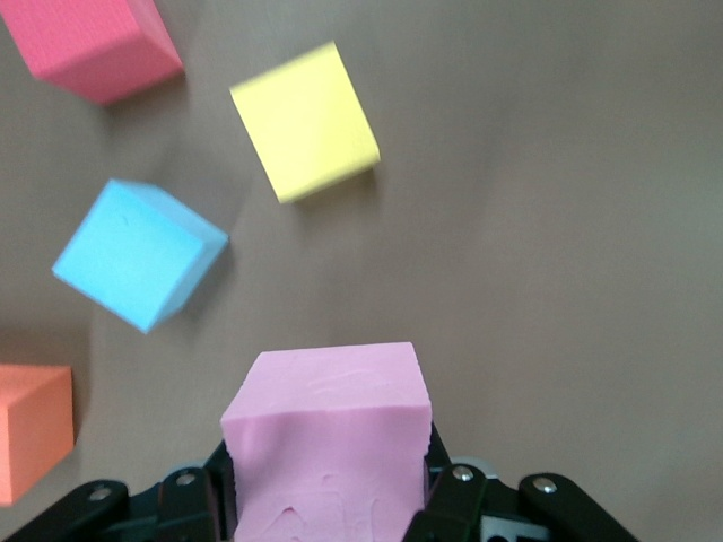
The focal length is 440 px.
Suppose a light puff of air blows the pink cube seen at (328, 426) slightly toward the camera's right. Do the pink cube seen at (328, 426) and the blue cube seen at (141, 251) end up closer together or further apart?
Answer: further apart
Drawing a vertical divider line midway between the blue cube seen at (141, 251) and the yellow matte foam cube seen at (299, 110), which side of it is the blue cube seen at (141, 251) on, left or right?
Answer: left
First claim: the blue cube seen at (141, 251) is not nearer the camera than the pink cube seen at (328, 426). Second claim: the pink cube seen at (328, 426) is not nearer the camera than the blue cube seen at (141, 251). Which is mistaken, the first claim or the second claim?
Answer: the second claim
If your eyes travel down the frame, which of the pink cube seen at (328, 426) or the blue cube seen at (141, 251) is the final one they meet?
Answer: the pink cube
